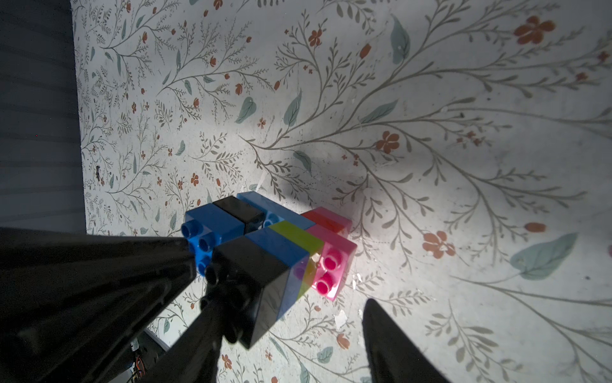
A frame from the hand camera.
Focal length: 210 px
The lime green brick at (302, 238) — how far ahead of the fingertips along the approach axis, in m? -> 0.037 metres
